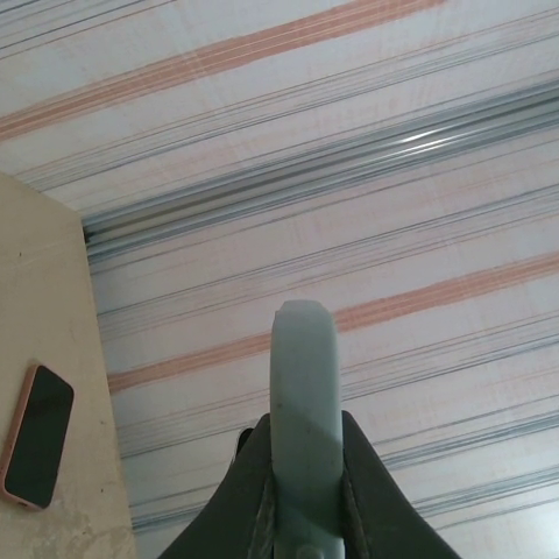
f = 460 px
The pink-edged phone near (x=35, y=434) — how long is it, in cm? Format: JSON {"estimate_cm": 14.7}
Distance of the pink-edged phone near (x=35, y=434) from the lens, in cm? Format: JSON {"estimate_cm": 48.8}
